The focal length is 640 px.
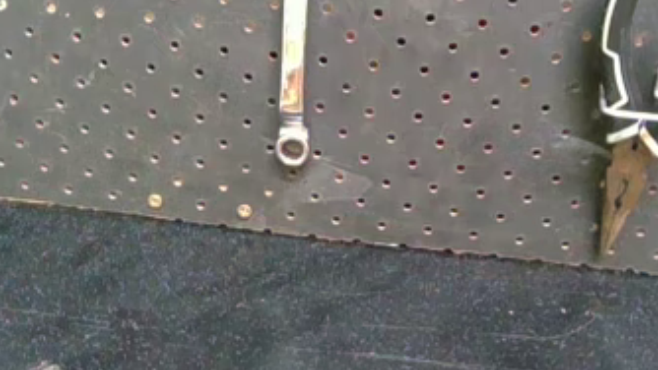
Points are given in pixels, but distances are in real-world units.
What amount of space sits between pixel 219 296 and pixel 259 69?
118mm

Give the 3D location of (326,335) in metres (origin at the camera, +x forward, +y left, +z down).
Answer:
(0.308, 0.001, 0.072)

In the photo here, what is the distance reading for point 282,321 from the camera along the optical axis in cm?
31.5

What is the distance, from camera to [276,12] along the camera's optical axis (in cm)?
32.0

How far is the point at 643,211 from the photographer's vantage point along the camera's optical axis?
0.34 m

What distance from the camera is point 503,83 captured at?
0.32 metres

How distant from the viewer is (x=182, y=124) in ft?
1.15

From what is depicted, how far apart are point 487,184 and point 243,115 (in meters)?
0.14

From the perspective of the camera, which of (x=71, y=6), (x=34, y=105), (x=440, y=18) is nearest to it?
(x=440, y=18)

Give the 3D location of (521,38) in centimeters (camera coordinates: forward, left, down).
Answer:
(30.9, -9.5, -7.3)

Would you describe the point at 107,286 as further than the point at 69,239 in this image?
No

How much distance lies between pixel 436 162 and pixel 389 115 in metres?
0.04

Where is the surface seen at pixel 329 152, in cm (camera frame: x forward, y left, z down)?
(34.8, -0.1, -1.8)

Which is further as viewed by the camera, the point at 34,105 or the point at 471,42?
the point at 34,105

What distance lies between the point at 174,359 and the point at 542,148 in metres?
0.21

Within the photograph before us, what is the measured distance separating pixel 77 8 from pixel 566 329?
0.976 ft

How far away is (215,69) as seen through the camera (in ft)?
1.10

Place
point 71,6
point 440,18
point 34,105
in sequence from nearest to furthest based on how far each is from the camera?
1. point 440,18
2. point 71,6
3. point 34,105

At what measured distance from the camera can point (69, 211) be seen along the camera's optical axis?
0.38 metres

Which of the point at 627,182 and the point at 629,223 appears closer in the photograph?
the point at 627,182

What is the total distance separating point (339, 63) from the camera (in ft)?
1.07

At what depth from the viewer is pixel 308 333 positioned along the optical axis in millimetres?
309

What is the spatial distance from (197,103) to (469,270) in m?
0.17
